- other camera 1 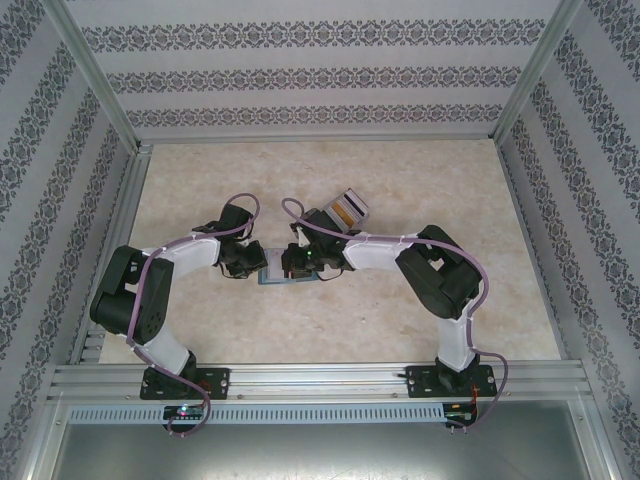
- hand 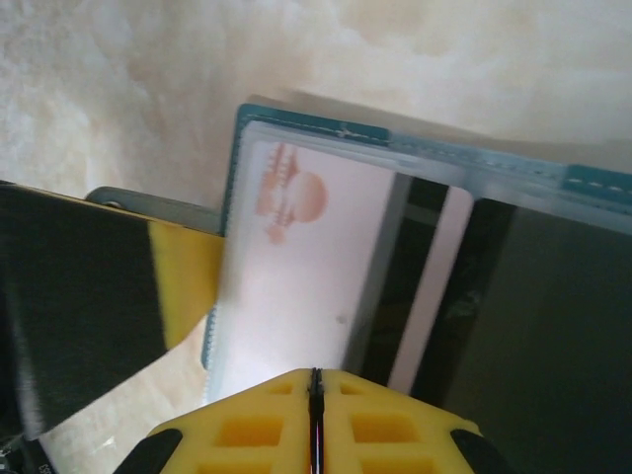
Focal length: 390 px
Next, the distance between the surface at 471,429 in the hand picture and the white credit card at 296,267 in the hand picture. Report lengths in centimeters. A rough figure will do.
6 cm
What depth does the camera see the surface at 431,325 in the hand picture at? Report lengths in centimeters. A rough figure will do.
9 cm
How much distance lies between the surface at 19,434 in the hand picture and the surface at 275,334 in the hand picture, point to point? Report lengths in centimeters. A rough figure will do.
6 cm
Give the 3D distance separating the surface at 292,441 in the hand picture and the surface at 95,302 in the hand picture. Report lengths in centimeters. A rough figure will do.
6 cm
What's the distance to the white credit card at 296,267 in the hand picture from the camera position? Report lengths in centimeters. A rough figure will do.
10 cm
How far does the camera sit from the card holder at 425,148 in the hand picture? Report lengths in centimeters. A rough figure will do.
9 cm
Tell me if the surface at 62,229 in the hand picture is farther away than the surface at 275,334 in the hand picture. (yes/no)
no
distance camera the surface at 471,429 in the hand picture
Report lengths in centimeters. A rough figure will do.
6 cm
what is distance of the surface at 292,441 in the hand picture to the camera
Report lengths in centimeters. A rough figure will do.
6 cm
